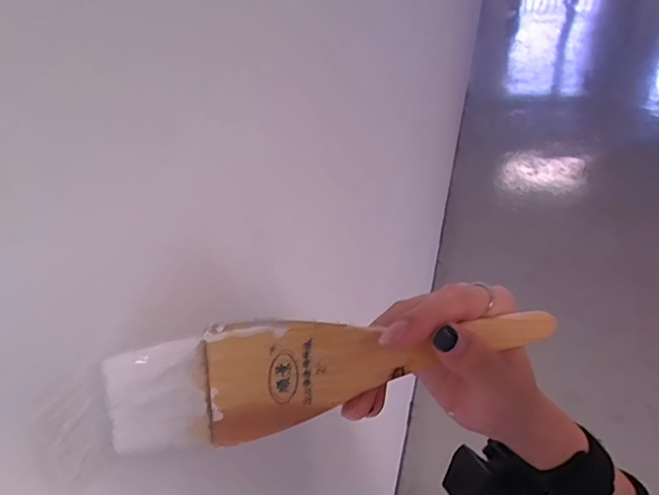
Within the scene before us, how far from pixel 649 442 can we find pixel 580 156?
1481 mm

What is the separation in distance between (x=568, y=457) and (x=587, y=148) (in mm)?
2639

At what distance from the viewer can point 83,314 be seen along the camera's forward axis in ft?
6.228

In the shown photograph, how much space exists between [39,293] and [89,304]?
0.588 ft

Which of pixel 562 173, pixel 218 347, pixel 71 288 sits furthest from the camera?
pixel 562 173

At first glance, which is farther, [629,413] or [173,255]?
[173,255]

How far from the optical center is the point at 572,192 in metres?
2.318

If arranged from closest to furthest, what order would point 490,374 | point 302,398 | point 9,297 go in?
point 302,398 → point 490,374 → point 9,297

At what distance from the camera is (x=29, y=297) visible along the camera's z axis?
1.733 metres

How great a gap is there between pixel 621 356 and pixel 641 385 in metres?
0.099

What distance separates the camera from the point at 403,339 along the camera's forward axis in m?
0.208

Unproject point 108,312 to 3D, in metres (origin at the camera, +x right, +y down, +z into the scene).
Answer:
(-0.894, 0.264, 2.055)

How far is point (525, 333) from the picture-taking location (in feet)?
0.804

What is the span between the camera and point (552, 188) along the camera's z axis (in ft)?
7.659

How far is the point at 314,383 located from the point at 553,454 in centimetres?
17.2

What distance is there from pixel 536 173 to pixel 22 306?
2258 mm

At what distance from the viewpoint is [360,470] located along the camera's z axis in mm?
1309

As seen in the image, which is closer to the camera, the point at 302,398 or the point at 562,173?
the point at 302,398

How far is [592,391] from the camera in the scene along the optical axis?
5.174 feet

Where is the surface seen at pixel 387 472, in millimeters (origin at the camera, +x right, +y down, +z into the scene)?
(151, 582, 1312)

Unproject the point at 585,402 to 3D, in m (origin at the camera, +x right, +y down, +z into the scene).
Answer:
(0.794, 0.481, 1.574)

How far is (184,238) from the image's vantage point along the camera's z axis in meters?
2.365

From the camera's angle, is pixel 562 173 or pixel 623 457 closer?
pixel 623 457
